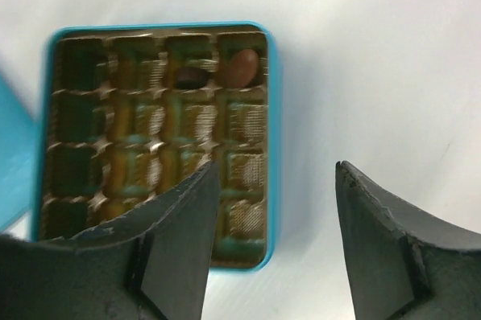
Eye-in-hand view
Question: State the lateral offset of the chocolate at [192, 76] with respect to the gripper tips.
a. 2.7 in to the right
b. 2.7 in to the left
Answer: b

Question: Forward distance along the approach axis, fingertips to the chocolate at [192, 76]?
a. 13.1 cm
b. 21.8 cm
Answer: a

